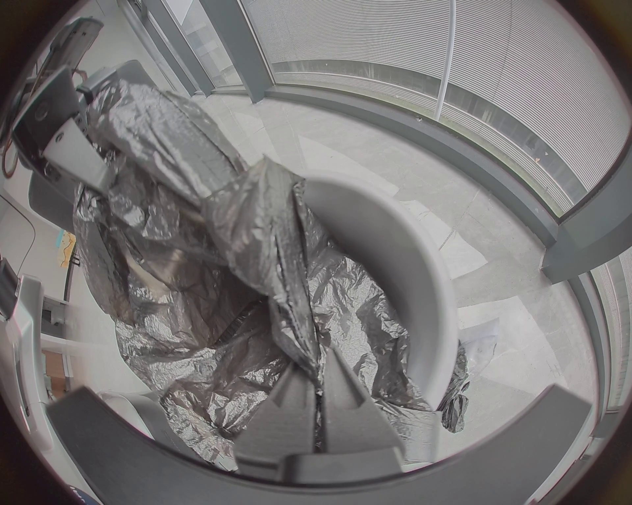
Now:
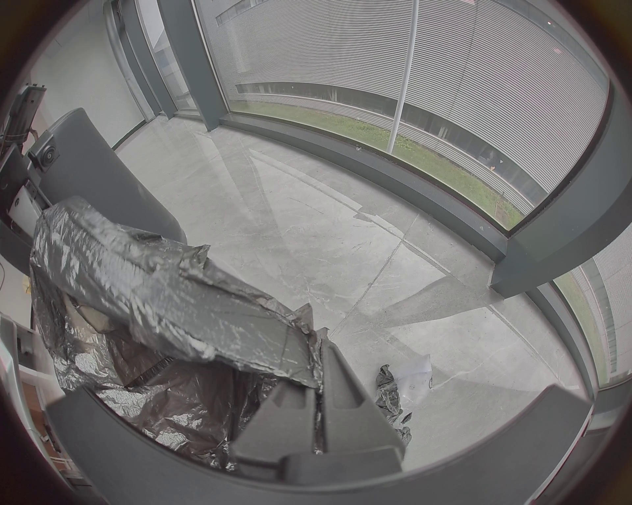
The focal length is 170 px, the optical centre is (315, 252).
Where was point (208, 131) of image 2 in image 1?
[253, 103]
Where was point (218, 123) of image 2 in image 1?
[264, 95]
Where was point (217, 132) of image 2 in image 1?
[263, 104]
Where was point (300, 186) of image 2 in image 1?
[362, 153]
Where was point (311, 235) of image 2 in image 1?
hidden
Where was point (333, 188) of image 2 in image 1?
[395, 156]
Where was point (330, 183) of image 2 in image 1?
[392, 152]
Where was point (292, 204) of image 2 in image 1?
[356, 169]
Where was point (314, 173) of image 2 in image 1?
[375, 141]
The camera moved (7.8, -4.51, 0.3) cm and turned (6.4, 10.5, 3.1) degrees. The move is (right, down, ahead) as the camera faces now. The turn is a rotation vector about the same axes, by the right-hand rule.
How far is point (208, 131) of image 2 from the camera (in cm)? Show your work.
Same point in image 1: (253, 103)
Lens distortion: too large to triangulate
Estimated depth: about 79.2 cm
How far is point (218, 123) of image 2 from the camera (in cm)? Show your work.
Same point in image 1: (264, 95)
Lens distortion: too large to triangulate
Estimated depth: about 80.1 cm
